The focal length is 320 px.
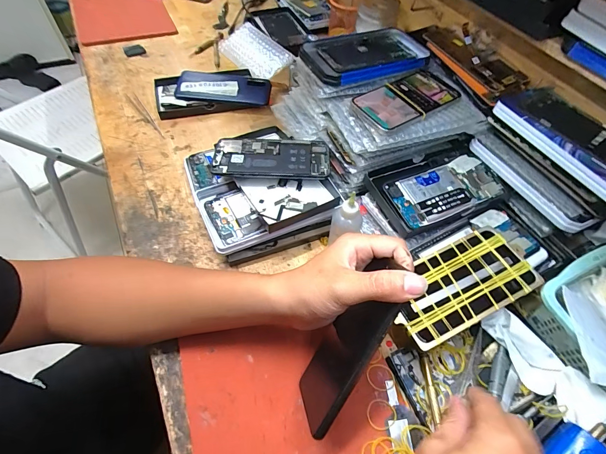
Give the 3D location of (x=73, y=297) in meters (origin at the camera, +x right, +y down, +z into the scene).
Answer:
(-0.215, 0.066, 0.299)

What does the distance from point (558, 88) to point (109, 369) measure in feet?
2.426

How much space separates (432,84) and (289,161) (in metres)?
0.218

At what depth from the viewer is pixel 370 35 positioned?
474 millimetres

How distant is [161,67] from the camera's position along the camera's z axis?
0.608 meters

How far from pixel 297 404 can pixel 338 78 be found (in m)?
0.377

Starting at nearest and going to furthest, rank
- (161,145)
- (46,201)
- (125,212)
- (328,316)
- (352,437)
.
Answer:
(328,316)
(352,437)
(125,212)
(161,145)
(46,201)

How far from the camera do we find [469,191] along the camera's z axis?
416mm

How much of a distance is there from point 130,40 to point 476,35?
62.2cm

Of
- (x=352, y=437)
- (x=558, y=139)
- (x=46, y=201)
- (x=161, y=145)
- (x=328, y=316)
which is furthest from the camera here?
(x=46, y=201)

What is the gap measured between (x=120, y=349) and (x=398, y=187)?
49.4 cm

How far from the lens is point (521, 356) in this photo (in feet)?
1.120

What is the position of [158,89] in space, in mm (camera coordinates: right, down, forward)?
(-254, -242, 560)

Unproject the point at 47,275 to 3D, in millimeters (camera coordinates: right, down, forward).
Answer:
(-242, 46, 302)

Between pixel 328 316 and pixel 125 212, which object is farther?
pixel 125 212

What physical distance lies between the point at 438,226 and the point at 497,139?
5.89 inches

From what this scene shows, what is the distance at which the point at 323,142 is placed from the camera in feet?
1.493

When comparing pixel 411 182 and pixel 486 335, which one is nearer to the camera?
pixel 486 335

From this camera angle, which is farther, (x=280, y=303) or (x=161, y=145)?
(x=161, y=145)

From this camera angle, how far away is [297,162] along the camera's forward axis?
42.5 cm

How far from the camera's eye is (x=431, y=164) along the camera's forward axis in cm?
44.4

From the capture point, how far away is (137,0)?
29.48 inches

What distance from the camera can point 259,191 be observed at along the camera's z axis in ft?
1.371
